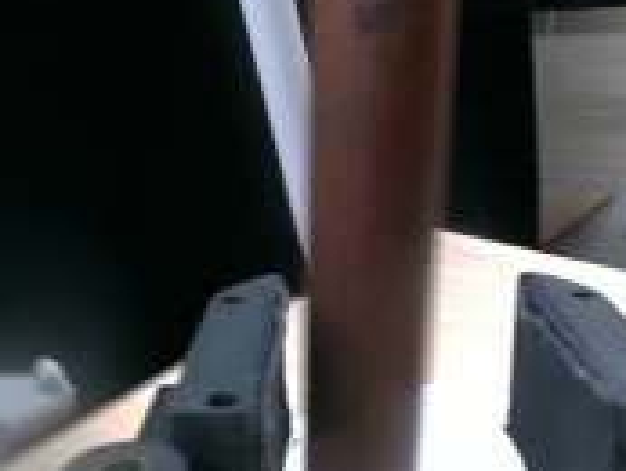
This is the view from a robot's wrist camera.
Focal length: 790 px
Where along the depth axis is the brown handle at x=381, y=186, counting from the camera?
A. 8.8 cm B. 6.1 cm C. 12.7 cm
A
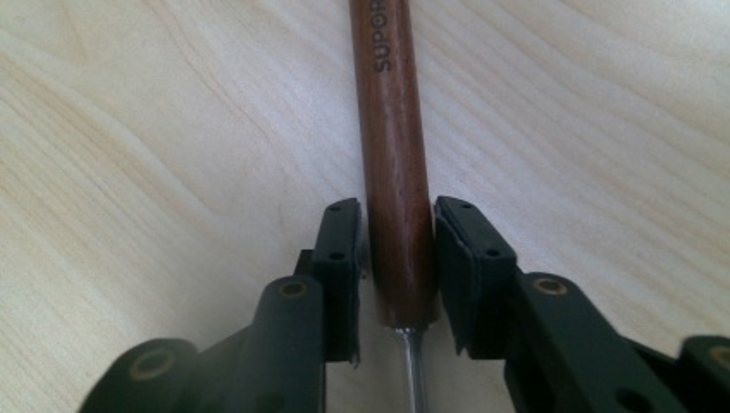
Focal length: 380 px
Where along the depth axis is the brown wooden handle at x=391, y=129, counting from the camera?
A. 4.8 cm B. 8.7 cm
B
